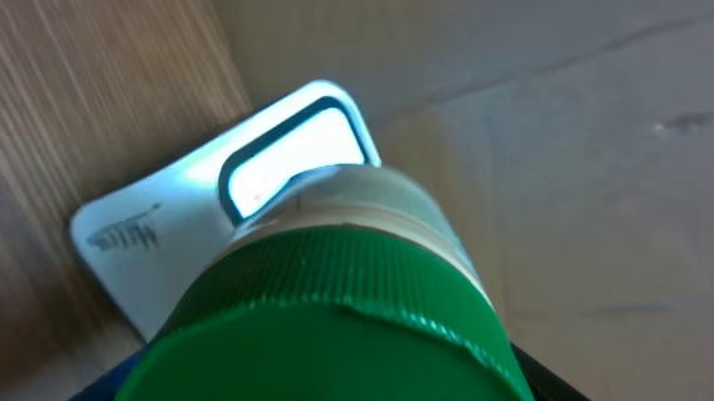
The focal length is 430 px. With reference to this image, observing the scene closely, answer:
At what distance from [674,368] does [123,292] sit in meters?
0.288

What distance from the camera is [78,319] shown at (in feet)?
0.539

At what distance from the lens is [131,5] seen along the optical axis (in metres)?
0.219

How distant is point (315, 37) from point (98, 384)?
0.250 meters

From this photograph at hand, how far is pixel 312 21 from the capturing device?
27.5 centimetres

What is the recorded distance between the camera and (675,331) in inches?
9.51

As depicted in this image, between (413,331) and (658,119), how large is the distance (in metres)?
0.218

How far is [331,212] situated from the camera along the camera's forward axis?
3.13 inches

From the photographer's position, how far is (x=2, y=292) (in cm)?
14.5

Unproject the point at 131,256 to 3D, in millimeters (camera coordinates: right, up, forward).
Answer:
(-87, -21, 161)

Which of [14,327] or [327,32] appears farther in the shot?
[327,32]

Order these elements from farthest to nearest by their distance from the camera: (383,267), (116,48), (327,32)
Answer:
(327,32)
(116,48)
(383,267)

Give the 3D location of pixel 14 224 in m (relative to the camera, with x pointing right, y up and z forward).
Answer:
(-0.127, -0.009, 0.152)

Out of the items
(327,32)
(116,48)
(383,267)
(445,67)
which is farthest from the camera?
(327,32)

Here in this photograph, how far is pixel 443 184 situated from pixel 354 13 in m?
0.117

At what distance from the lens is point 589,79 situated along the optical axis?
22.1cm

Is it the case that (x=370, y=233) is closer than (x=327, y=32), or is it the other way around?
(x=370, y=233)

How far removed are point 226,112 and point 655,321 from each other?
27.4 centimetres

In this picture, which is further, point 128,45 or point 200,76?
point 200,76

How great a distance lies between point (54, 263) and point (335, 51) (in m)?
0.194

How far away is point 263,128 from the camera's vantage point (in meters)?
0.177

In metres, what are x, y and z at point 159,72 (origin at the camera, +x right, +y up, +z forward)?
(-0.106, 0.069, 0.226)

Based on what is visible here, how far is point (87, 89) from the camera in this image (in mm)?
188
